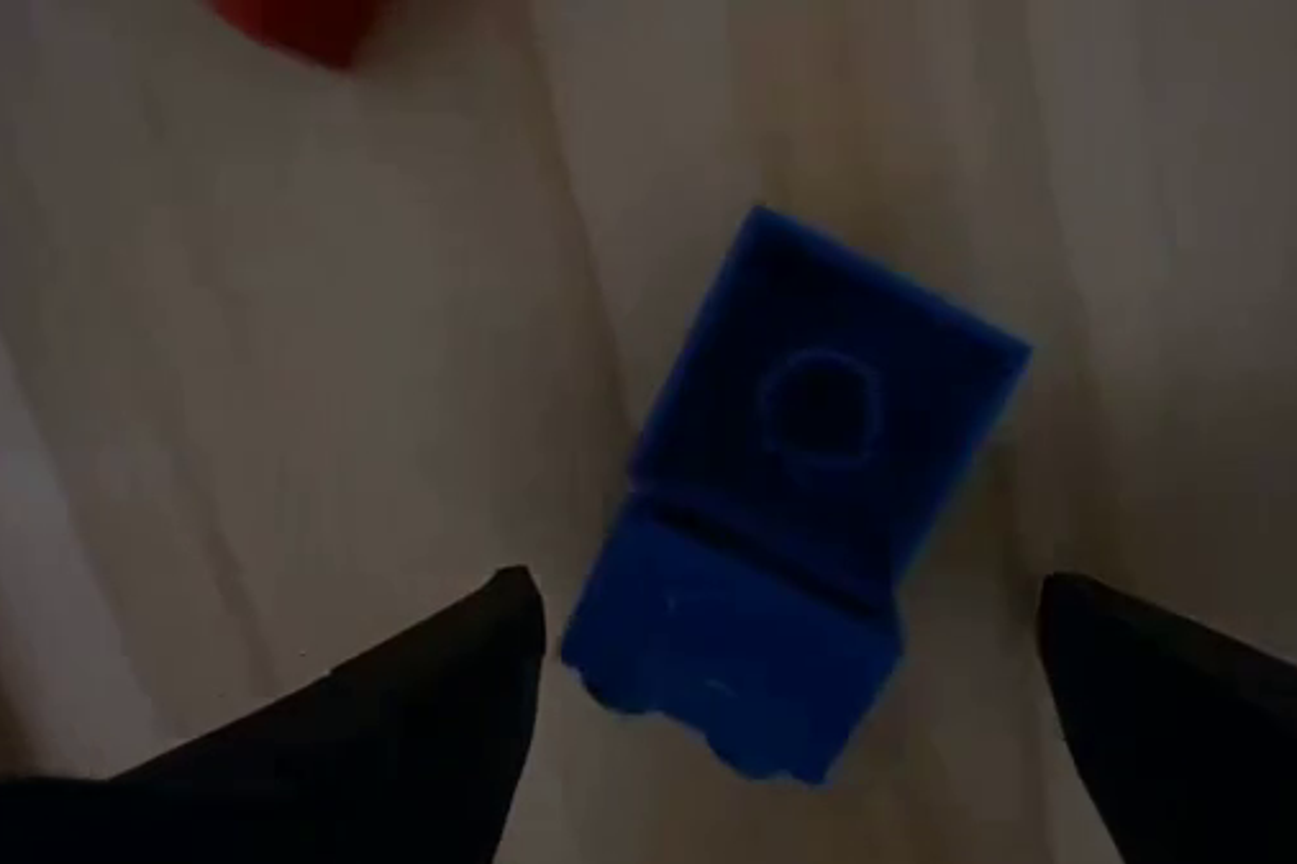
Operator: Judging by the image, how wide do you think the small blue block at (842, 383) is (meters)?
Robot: 0.031
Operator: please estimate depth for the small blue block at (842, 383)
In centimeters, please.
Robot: 8.6
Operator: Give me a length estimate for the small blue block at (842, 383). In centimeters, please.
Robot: 5.1
